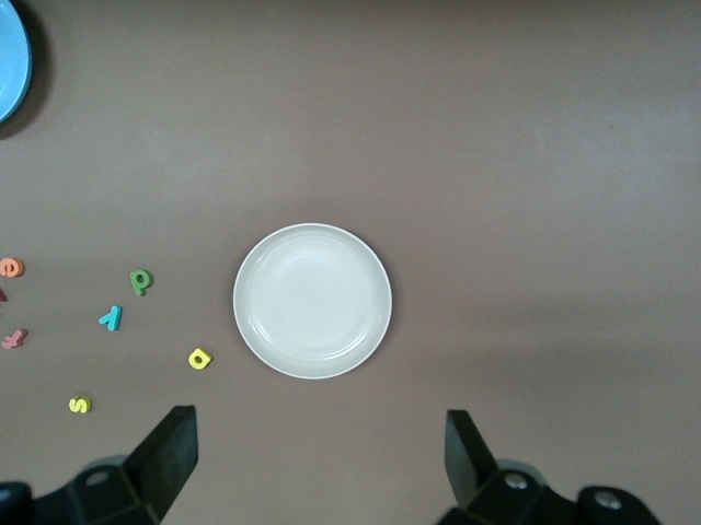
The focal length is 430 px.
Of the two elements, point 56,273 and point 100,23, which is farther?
point 56,273

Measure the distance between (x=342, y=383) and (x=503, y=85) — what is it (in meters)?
0.430

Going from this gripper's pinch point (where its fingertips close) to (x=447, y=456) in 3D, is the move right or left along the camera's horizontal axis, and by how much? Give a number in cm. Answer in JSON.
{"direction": "right", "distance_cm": 4.3}

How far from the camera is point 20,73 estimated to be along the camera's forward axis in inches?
20.54

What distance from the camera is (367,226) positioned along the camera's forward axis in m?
0.542

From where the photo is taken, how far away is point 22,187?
553 mm

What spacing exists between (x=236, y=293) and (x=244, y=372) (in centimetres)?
11.6

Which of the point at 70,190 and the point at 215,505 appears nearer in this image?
the point at 70,190

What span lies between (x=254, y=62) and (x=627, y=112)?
46.4 cm

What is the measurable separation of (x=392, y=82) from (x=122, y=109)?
346 millimetres

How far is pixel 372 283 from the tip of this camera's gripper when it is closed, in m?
0.376

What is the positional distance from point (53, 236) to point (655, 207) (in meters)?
0.780

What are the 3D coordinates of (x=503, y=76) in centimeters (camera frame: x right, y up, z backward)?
(18.4, 23.2, -51.7)

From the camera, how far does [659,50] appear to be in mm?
508

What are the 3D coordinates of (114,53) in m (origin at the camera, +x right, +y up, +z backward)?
(-0.302, 0.268, -0.531)

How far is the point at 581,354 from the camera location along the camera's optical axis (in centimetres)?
54.8

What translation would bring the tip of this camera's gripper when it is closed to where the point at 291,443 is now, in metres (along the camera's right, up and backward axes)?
(-0.073, -0.185, -0.412)

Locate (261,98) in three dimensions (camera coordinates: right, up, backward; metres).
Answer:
(-0.115, 0.208, -0.530)

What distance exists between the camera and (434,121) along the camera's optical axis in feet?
1.724

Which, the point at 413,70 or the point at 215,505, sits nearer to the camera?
the point at 413,70

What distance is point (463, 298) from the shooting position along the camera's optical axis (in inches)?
21.51

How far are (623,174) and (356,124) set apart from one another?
339 millimetres

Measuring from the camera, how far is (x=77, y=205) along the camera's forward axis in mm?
553

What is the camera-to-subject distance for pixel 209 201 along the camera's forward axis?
54.6 centimetres

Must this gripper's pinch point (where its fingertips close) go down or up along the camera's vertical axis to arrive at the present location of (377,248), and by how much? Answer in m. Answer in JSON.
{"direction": "up", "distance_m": 0.080}
